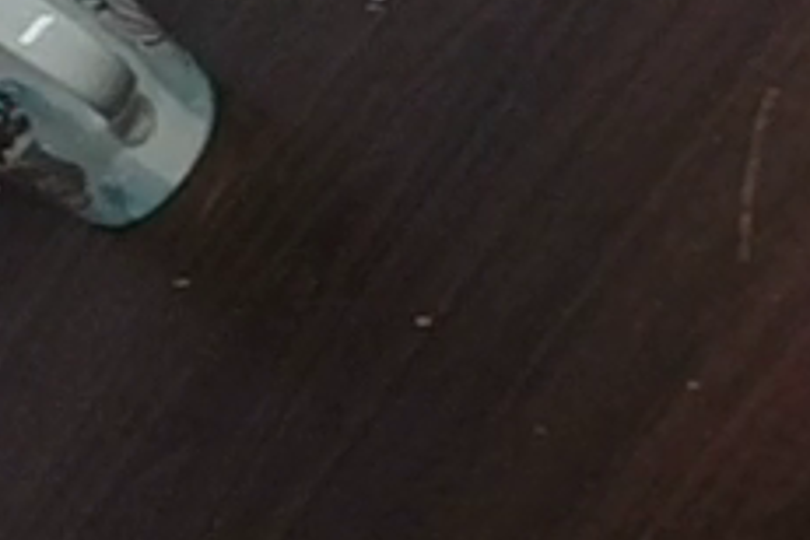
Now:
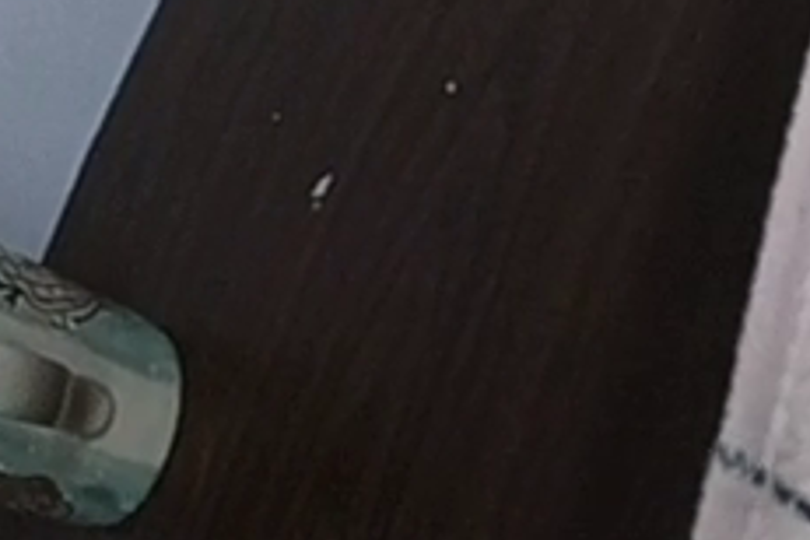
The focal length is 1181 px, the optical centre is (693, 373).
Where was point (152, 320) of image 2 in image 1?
[200, 63]
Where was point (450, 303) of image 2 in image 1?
[468, 114]
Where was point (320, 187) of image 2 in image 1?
out of view
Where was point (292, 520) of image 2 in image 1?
[283, 256]
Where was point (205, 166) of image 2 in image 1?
out of view
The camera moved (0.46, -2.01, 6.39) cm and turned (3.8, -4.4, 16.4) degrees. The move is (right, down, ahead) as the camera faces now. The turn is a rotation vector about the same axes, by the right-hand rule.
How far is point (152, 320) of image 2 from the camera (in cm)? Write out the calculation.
Match in image 1: (200, 63)
Lens distortion: too large to triangulate
Depth by eye ≈ 38.8 cm
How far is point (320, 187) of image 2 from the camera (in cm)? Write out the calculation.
Match in image 1: out of view, so can't triangulate
Depth by eye ≈ 35.9 cm
